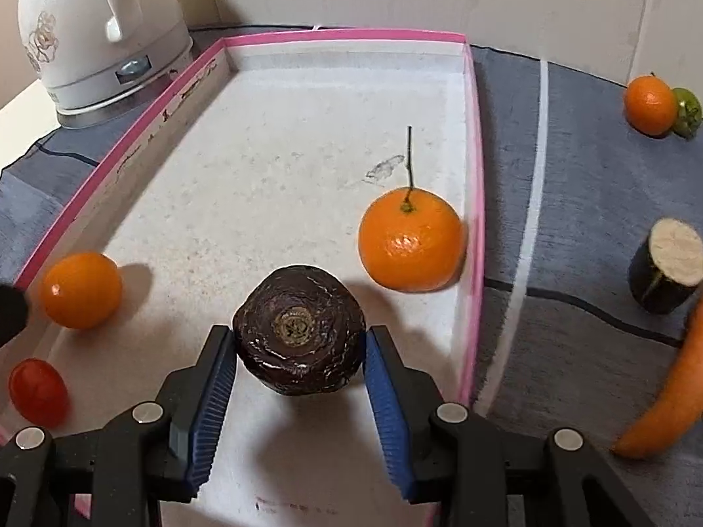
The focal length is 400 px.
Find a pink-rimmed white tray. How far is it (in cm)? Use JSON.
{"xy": [254, 168], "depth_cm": 21.6}
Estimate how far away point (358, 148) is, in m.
0.212
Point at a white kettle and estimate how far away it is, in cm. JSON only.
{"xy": [101, 17], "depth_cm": 24.5}
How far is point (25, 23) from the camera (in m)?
0.242
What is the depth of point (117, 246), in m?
0.198
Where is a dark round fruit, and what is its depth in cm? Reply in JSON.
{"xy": [301, 325], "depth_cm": 11.5}
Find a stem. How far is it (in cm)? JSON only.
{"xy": [406, 206], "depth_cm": 13.6}
